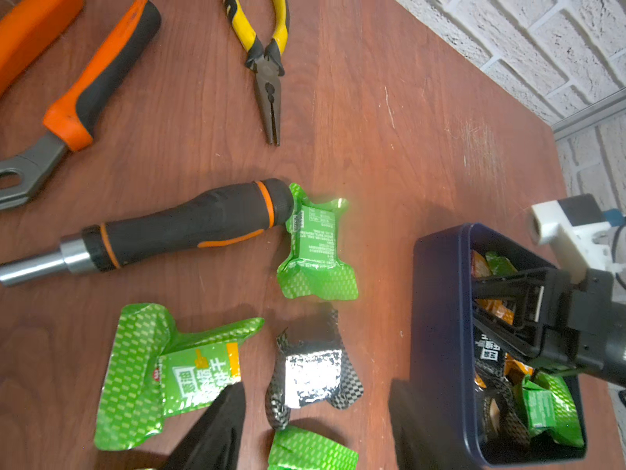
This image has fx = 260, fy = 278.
Which way would a fan aimed from the black packet @ x=316, y=375 at the black screwdriver handle @ x=193, y=227 push the air, left or right as seen by the camera?
=> left
Using screen coordinates where y increases downward, is the dy needed to move a cursor from the black packet @ x=316, y=375 to the black screwdriver handle @ x=193, y=227 negative or positive?
=> negative
If a caption for this image read 'the black packet @ x=316, y=375 is on the left, the black screwdriver handle @ x=193, y=227 is on the right', would the caption contain an error?
=> yes
